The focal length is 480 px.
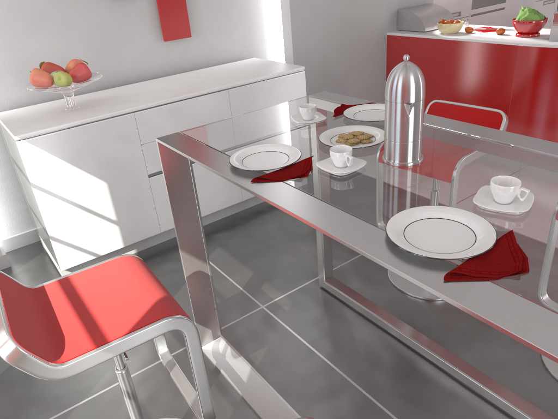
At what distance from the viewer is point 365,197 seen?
118 centimetres

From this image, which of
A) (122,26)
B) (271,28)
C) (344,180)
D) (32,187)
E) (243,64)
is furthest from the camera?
(271,28)

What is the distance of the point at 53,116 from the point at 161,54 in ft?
3.26

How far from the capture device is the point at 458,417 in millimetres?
1759

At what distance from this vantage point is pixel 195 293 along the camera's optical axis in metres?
2.04

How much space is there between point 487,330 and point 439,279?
148cm

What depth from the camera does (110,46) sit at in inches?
122

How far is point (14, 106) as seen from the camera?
2.89 meters

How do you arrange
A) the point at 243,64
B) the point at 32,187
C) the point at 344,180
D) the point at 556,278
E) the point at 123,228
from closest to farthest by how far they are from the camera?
1. the point at 556,278
2. the point at 344,180
3. the point at 32,187
4. the point at 123,228
5. the point at 243,64

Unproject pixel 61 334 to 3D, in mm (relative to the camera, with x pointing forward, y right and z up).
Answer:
(1216, -548, -315)

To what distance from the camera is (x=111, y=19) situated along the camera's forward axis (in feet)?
9.99

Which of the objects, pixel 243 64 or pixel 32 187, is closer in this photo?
pixel 32 187

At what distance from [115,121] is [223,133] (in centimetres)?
113

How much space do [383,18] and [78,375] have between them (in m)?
3.57

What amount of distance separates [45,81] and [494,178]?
92.1 inches

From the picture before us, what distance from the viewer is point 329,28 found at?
12.6 feet

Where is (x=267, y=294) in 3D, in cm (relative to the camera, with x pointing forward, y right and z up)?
(250, -6, -44)

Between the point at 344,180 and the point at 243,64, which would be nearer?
the point at 344,180

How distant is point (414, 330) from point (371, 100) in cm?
271

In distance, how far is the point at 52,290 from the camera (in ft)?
4.57

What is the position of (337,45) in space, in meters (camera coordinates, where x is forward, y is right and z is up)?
(3.92, 0.47, 1.33)

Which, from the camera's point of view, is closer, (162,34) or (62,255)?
(62,255)

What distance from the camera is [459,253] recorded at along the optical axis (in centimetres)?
91
